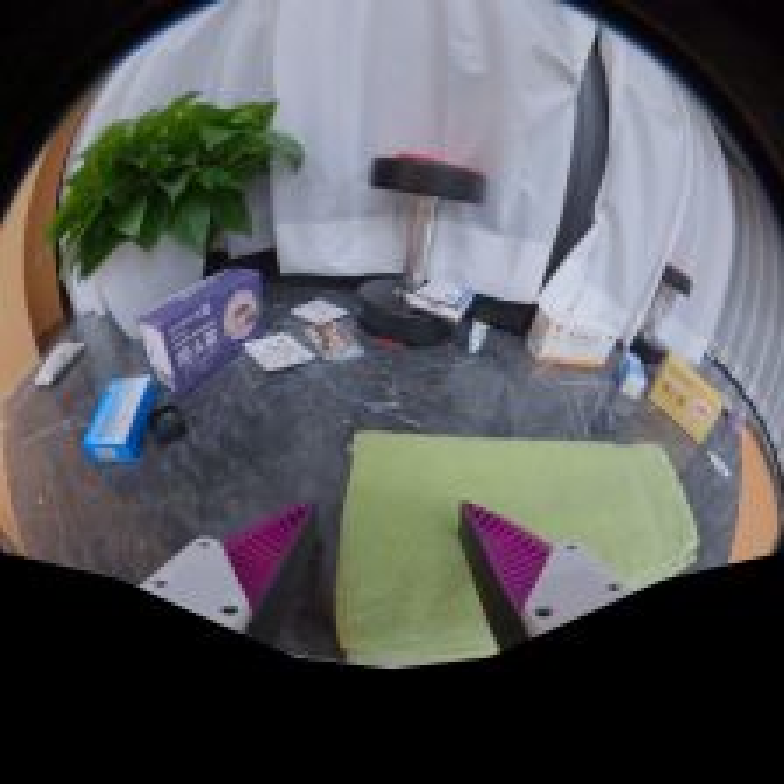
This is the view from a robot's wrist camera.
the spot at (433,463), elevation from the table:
2 cm
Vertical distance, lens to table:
22 cm
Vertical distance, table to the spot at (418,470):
2 cm
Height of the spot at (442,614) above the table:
2 cm
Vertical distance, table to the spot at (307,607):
0 cm
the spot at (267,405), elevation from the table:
0 cm
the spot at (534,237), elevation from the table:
19 cm
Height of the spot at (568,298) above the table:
10 cm
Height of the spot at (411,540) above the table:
2 cm
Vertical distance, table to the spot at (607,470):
2 cm
